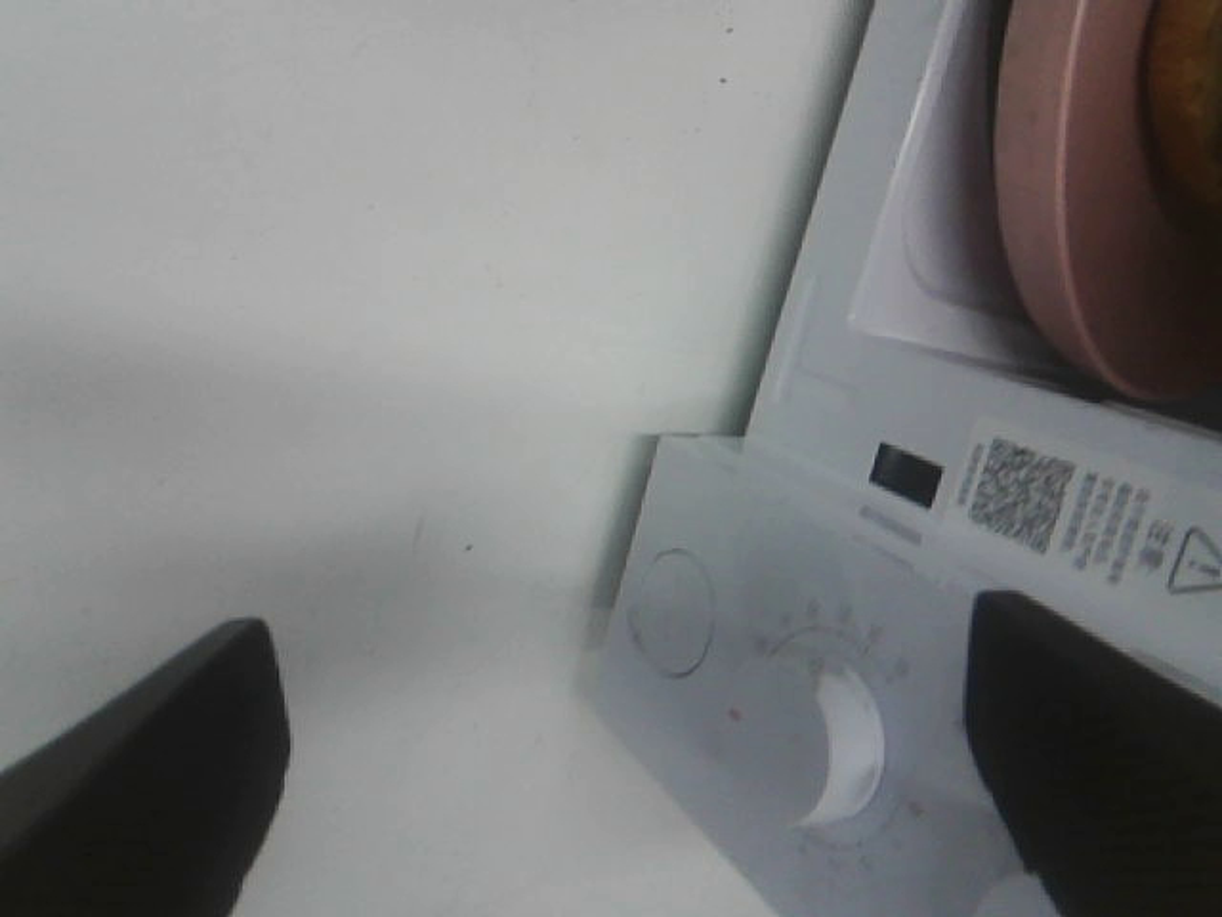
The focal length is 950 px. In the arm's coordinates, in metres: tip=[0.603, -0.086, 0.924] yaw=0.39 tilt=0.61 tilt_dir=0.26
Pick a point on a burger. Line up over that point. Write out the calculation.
Burger: at (1196, 75)
Where the gripper would land: (247, 332)
Error right in the picture ≈ 0.255 m
Error up in the picture ≈ 0.055 m
Picture right, in the arm's axes = (cos(yaw), sin(yaw)) = (cos(0.39), sin(0.39)) = (0.925, 0.380)
Picture up, in the arm's axes = (-sin(yaw), cos(yaw)) = (-0.380, 0.925)
Move = error right × picture right + error up × picture up = 0.255 × (0.925, 0.380) + 0.055 × (-0.380, 0.925) = (0.215, 0.148) m
New position = tip + move = (0.603, -0.086) + (0.215, 0.148) = (0.818, 0.062) m
Distance to move = √(0.215² + 0.148²) = 0.261 m
Lined up already (within 0.02 m)? 0.261 ≥ 0.02, so no
